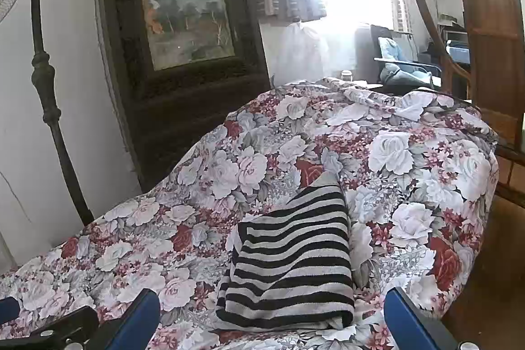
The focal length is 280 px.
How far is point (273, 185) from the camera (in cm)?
54.4
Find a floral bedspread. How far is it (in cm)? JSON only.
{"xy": [398, 157], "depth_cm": 40.8}
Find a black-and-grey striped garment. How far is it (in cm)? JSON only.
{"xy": [294, 266], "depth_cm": 36.3}
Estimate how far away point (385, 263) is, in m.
0.34
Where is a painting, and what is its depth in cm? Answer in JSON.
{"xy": [181, 8], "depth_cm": 71.9}
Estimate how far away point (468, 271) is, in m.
0.32
